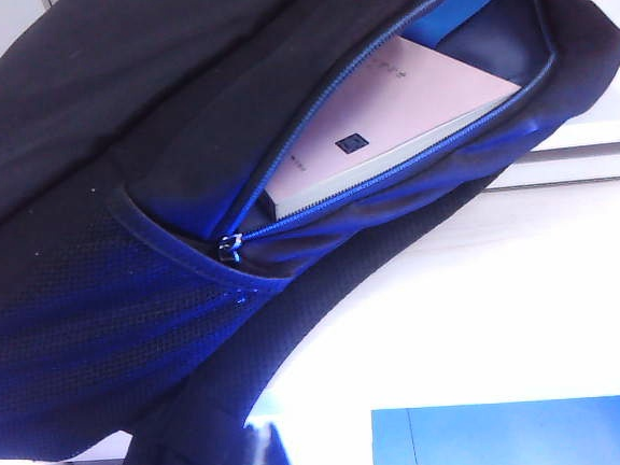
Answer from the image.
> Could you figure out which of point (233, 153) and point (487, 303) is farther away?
Point (487, 303)
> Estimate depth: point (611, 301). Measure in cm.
28.7 centimeters
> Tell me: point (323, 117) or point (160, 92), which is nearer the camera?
Point (160, 92)
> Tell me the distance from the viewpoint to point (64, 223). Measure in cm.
21.3 centimeters
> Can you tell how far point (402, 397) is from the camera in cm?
26.5 centimeters
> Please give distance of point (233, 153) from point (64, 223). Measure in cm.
8.1 centimeters
